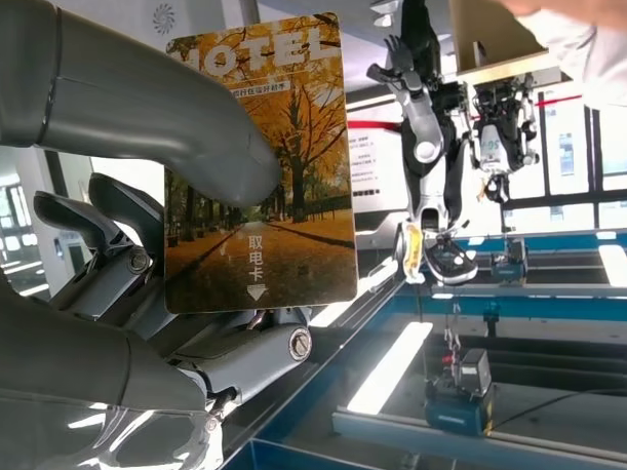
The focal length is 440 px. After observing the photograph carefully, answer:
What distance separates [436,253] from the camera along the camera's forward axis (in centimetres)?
217.0

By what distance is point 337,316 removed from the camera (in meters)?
4.831

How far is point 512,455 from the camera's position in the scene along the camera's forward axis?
218.5 centimetres

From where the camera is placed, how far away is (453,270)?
213.2cm
